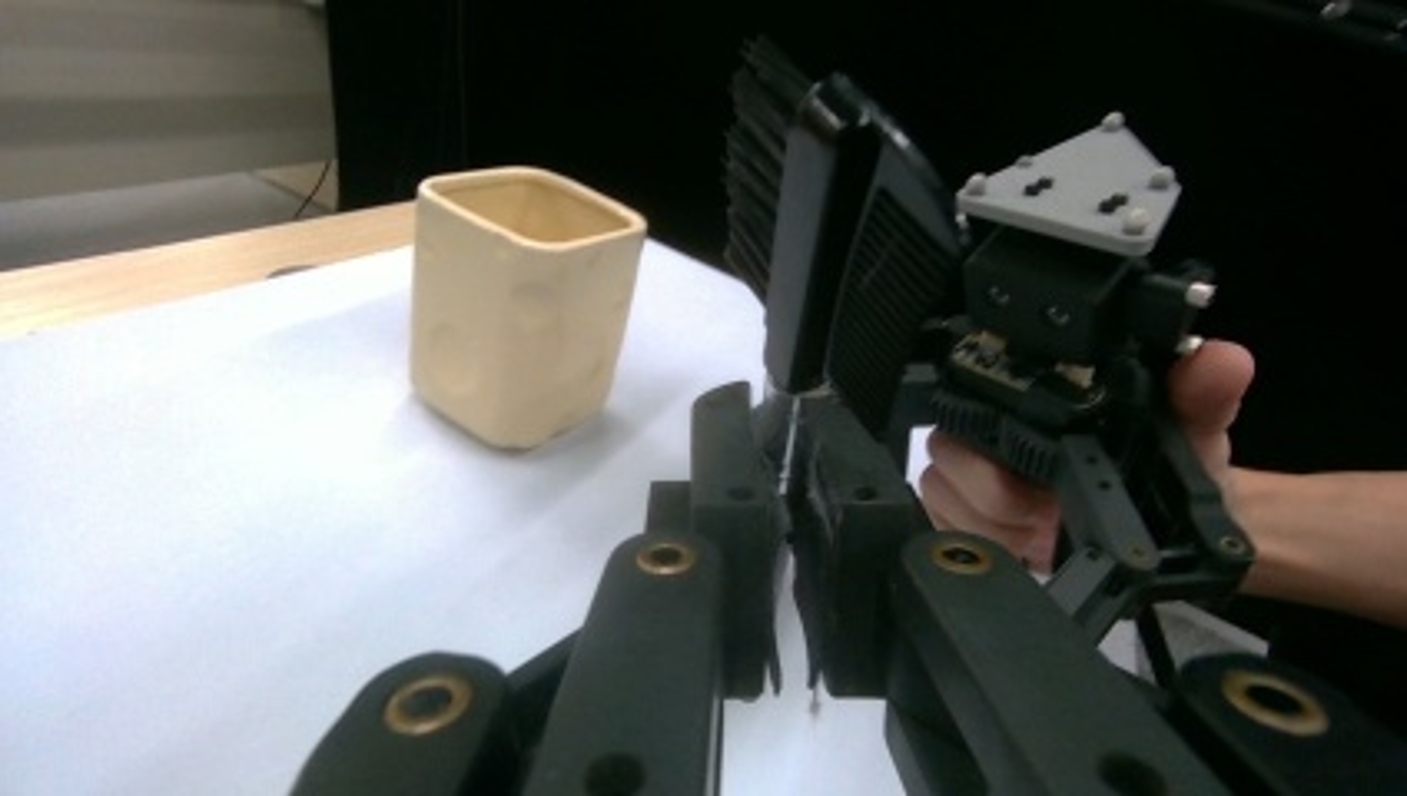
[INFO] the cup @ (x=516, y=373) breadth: 10 cm
